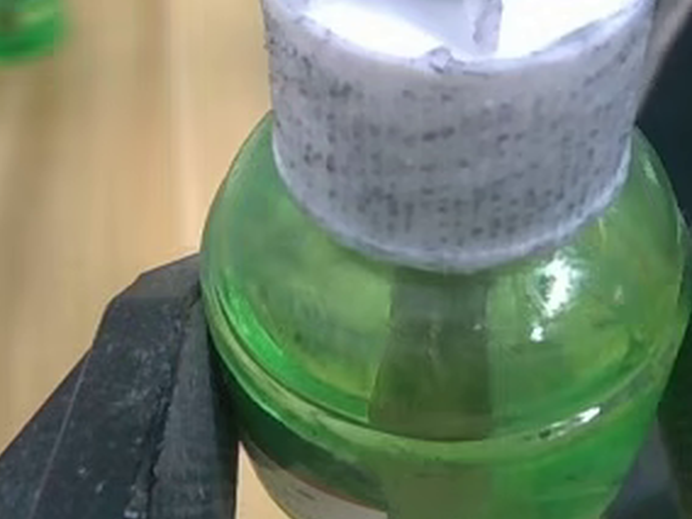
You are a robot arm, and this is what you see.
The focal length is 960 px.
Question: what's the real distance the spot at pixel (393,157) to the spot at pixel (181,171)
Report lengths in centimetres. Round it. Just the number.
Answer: 28

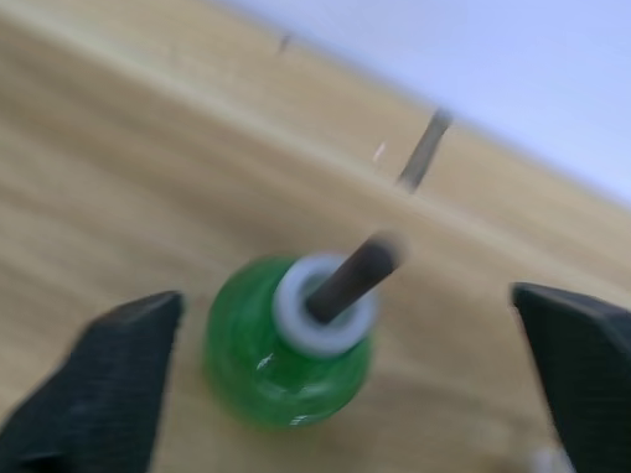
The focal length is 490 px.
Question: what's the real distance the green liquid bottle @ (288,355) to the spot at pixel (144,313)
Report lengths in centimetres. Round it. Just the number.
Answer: 3

